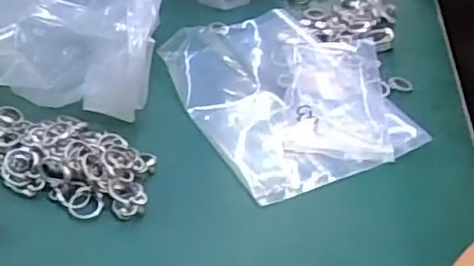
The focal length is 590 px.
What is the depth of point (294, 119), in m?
0.493
